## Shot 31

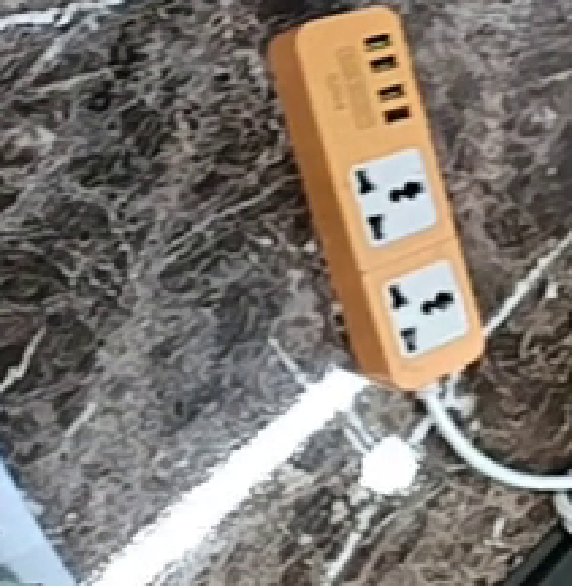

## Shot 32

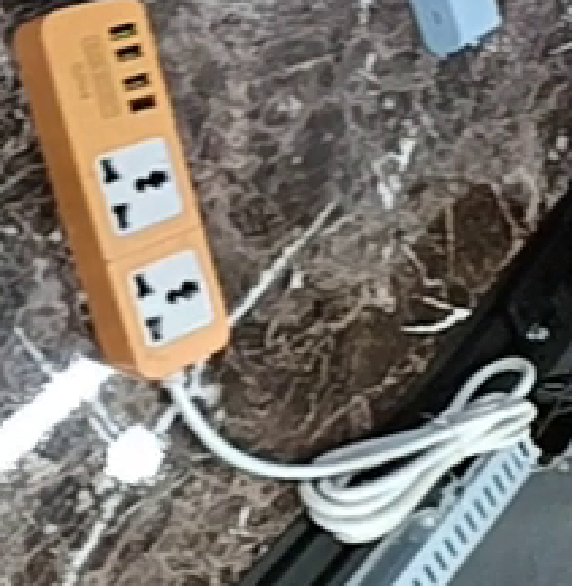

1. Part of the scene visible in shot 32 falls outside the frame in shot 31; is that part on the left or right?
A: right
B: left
A
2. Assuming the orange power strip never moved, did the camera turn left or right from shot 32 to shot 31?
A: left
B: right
A
